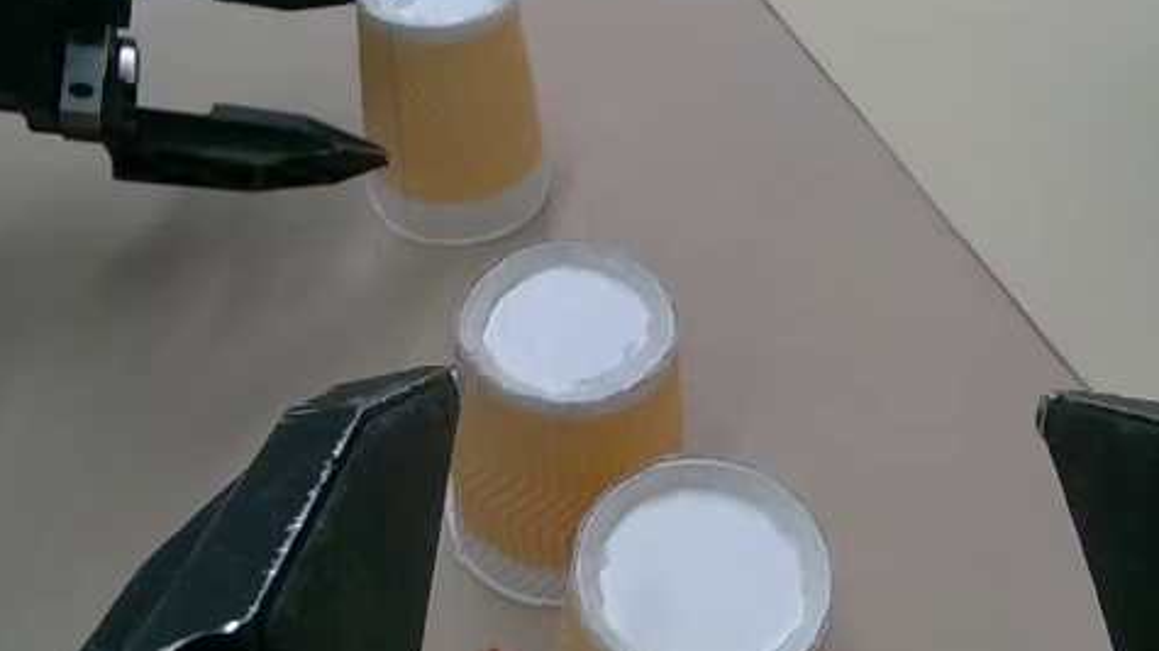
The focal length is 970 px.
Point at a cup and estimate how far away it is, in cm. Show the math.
Location: (450, 110)
Edges: (364, 98), (532, 85)
Size in pixels = sqrt((532 - 364)^2 + (98 - 85)^2) = 169 px
True size ≈ 5.5 cm
Depth = focal length * true size / size in pixels = 970 * 5.5 / 169 = 31.6 cm
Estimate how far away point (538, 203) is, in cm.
36.7
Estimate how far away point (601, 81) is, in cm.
42.8
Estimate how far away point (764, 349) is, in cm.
33.5
